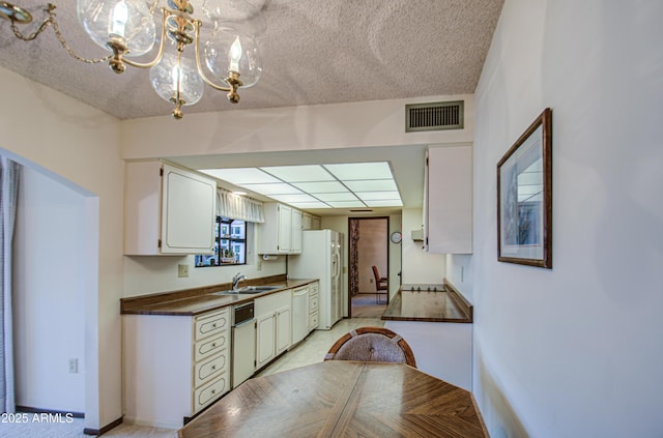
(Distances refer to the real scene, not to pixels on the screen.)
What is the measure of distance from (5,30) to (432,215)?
2554 mm

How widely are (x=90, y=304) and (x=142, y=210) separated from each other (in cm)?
79

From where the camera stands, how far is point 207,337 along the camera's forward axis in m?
3.06

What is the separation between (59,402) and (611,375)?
3.78 meters

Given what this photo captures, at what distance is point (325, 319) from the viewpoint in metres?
6.23

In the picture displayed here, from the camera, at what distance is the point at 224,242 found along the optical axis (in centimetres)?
470

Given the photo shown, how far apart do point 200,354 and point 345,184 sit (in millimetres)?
2127

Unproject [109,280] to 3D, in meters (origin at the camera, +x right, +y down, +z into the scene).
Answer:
(-1.69, 0.46, 2.84)

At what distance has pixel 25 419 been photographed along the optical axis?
2959 millimetres

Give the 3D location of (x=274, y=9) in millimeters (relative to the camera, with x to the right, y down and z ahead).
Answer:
(-246, -896, 1601)

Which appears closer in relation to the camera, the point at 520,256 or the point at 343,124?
the point at 520,256

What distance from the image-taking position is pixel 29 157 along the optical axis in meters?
2.32

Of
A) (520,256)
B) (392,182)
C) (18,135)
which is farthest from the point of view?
(392,182)

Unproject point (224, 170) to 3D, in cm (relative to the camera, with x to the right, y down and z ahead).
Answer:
(-97, -44, 337)

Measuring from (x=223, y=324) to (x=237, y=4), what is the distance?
2581 mm

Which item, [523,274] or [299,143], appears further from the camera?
[299,143]

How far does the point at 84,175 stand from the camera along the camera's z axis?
2695 millimetres

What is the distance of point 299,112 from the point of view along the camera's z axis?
271 cm

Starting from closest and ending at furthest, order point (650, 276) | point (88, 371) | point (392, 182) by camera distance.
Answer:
1. point (650, 276)
2. point (88, 371)
3. point (392, 182)

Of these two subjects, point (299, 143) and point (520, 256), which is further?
point (299, 143)

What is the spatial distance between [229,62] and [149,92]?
4.44 ft

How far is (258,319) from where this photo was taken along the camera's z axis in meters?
3.99

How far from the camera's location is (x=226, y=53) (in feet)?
4.77
